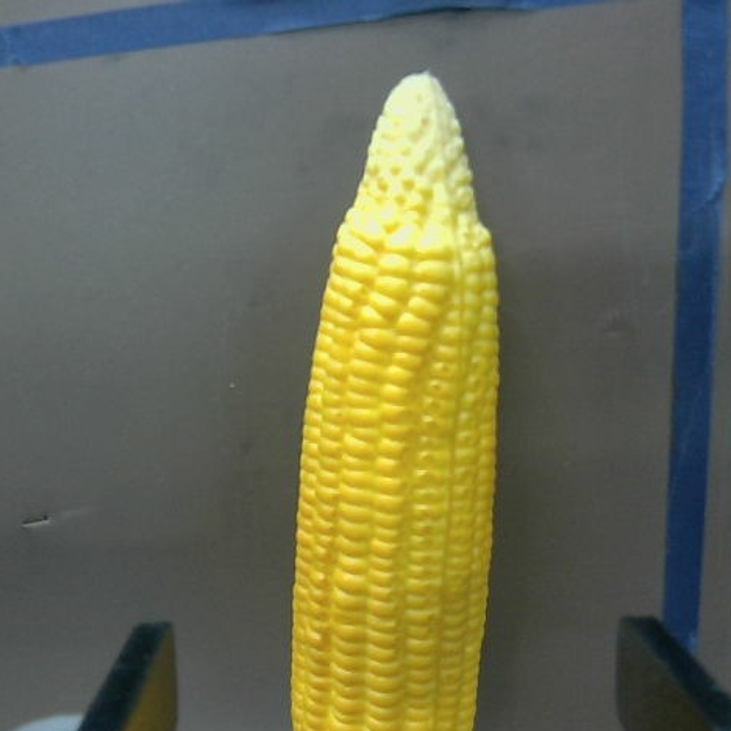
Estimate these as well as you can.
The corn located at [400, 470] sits 0.04 metres from the gripper's fingertips.
